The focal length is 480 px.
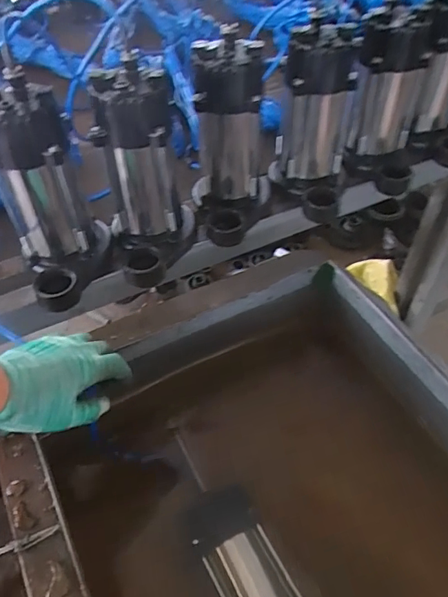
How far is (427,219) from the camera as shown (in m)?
1.087

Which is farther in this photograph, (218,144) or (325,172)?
(325,172)

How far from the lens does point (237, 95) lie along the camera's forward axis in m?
0.580

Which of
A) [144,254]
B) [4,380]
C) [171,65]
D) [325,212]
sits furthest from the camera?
[171,65]

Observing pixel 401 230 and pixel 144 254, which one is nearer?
pixel 144 254

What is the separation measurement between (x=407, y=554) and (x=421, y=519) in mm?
41

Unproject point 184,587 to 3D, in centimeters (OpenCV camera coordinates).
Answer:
(-4.3, 31.9, 52.9)

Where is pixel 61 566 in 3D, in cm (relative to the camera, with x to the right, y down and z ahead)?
(-14.3, 23.6, 42.2)

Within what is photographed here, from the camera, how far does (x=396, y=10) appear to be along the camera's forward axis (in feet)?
2.155

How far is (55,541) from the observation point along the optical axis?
43.2 cm

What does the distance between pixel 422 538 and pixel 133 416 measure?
1.269ft

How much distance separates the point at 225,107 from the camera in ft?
1.969

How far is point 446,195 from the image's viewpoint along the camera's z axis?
1.016 meters

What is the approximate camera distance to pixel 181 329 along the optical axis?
61.8cm

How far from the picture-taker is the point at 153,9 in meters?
1.128

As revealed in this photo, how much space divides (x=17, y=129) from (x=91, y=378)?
0.267 m

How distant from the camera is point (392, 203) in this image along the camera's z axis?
1.698 metres

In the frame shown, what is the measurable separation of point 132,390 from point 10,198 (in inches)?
11.35

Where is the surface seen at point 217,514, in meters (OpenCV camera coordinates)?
(-0.008, 0.255, 0.567)

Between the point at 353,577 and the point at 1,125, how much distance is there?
24.38 inches

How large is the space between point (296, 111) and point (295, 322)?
0.299 m

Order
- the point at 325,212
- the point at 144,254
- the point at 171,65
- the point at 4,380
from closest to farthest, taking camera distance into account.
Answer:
the point at 4,380 → the point at 144,254 → the point at 325,212 → the point at 171,65

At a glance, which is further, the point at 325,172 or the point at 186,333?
the point at 325,172
